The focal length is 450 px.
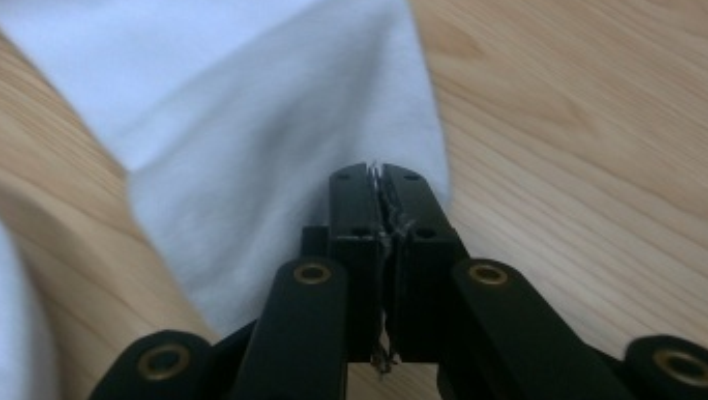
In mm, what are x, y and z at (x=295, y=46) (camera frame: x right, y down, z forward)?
(-14, -36, 105)

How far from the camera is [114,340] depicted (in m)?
0.10

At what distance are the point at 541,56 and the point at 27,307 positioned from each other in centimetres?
15.2

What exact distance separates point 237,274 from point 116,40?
77 mm

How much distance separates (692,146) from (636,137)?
0.057ft

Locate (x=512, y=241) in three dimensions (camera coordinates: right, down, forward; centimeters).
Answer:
(4.1, 1.1, 12.1)

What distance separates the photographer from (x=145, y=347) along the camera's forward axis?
60mm

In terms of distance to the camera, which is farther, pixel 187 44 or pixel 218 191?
pixel 187 44

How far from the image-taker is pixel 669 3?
5.87 inches

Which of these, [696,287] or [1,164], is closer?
[1,164]

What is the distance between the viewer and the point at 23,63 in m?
0.11

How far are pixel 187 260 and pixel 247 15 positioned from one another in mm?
71

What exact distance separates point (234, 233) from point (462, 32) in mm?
92

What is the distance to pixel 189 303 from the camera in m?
0.10

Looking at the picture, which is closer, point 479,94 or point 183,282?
point 183,282

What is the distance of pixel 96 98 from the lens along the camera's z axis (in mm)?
113

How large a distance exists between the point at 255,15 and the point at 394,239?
0.08 meters

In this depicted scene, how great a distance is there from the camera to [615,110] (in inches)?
5.35

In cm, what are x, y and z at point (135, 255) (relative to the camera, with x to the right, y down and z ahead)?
(-5.3, 1.3, 10.6)

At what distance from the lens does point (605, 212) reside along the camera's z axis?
0.13 meters

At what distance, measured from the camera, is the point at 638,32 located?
0.14 meters
